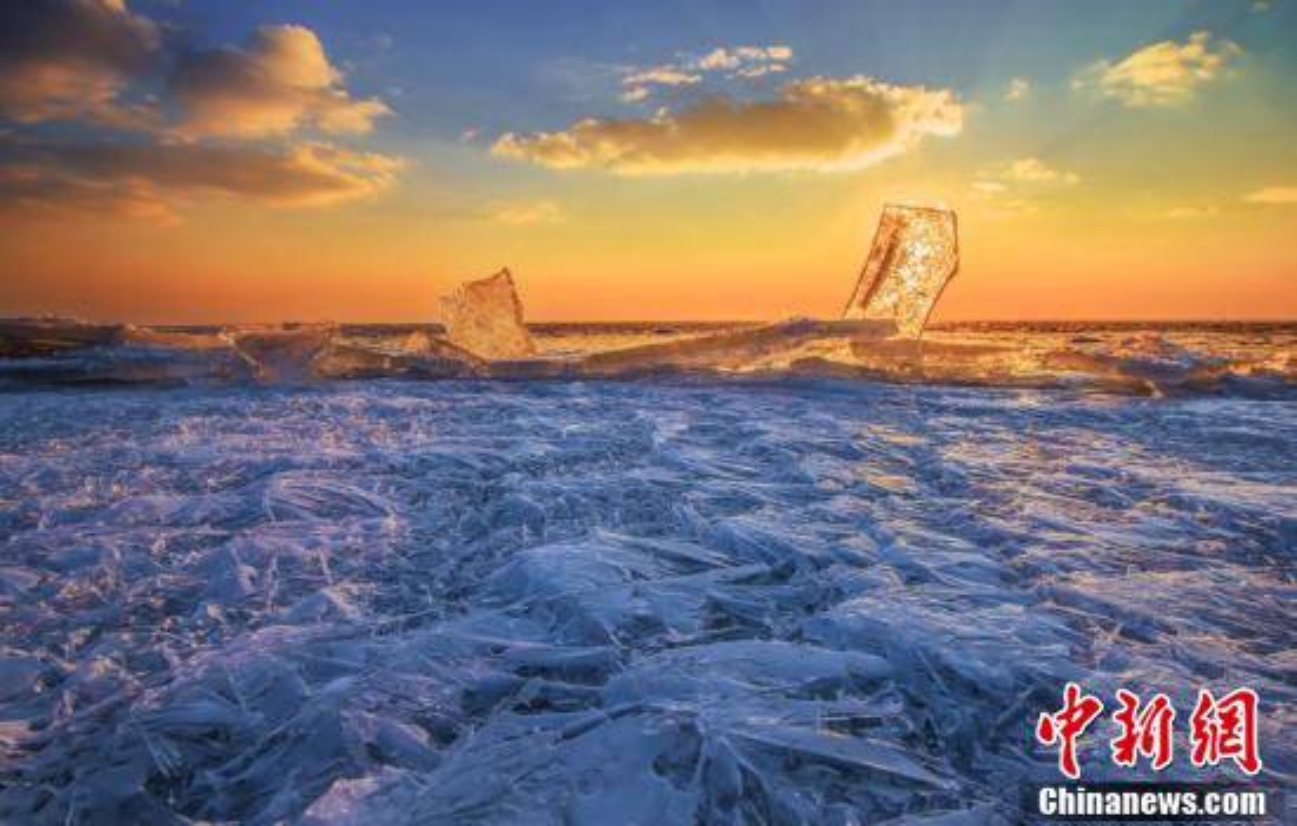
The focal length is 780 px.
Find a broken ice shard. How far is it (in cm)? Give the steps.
Location: (906, 267)
Edges: (883, 317), (935, 208)
Size in pixels = √((935 − 883)² + (317 − 208)²) = 121 px
True size ≈ 52.0 cm
Distance = focal length × true size / size in pixels = 780 × 52.0 / 121 = 335.2 cm
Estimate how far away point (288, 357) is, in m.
3.127
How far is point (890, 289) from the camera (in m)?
3.419
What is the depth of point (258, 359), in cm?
308.8
